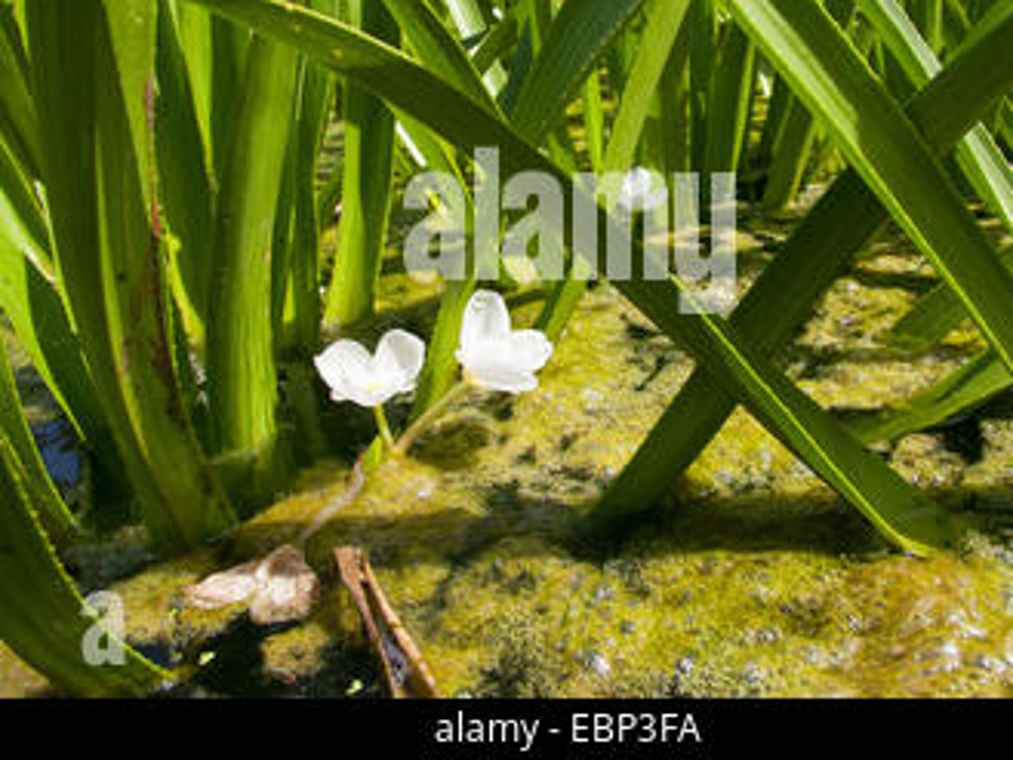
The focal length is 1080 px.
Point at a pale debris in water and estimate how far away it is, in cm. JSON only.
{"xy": [263, 586], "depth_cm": 30.9}
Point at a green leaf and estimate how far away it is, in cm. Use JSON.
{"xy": [645, 293], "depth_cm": 28.2}
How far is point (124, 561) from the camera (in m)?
0.327
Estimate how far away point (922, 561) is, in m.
0.305
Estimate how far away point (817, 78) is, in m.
0.273
